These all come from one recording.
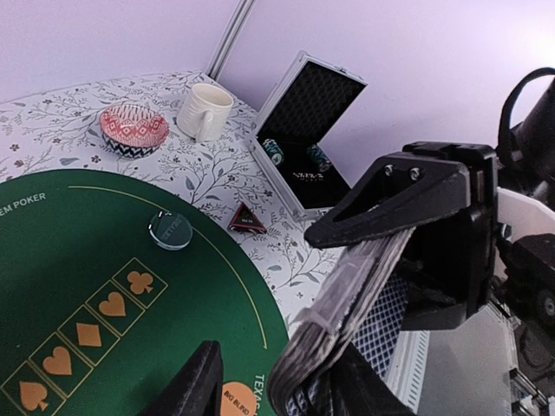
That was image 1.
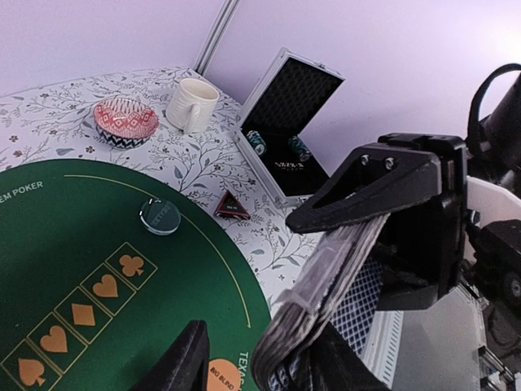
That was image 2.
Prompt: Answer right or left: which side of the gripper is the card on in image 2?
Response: left

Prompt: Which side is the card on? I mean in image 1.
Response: left

